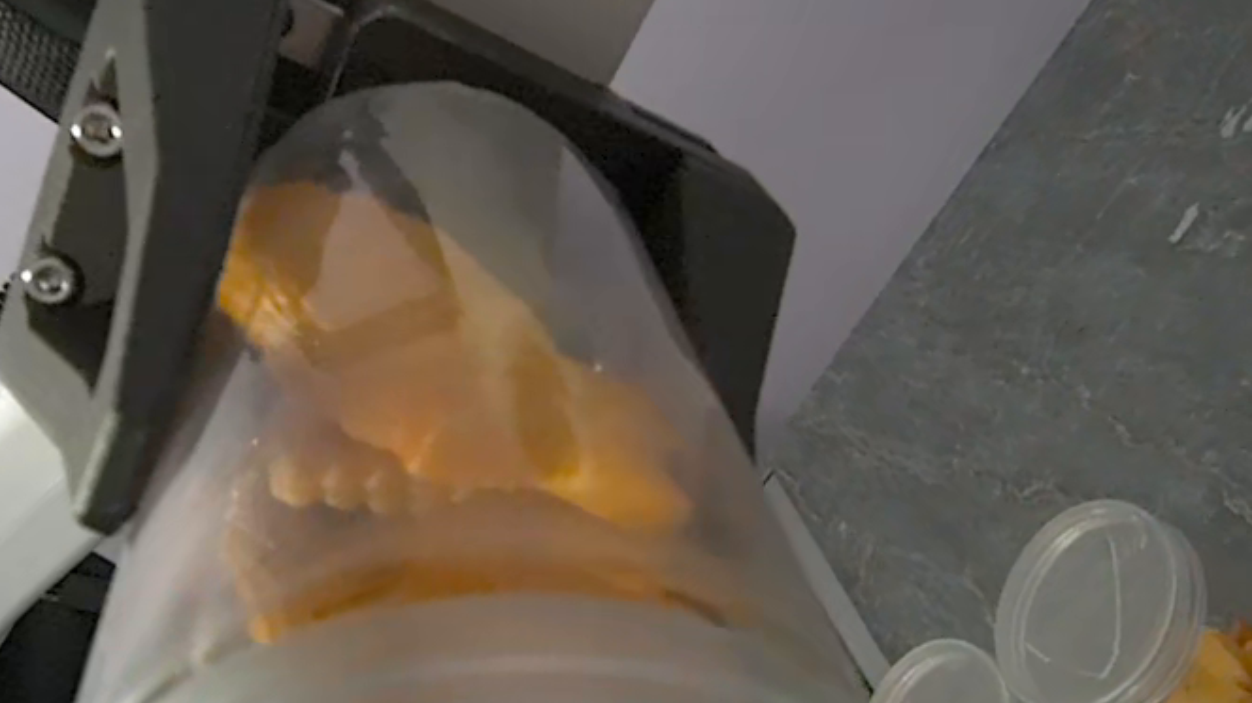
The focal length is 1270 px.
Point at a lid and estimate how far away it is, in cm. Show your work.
Pixel: (1096, 621)
Edges: (1007, 580), (1193, 648)
Span in the image = sqrt((1193 - 1007)**2 + (648 - 580)**2) = 198 px
Physical span ~ 5.5 cm
Depth = focal length * physical span / span in the image = 1270 * 5.5 / 198 = 35.3 cm
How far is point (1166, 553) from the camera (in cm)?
36.3
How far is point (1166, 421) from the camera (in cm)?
52.8
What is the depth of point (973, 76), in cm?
69.7
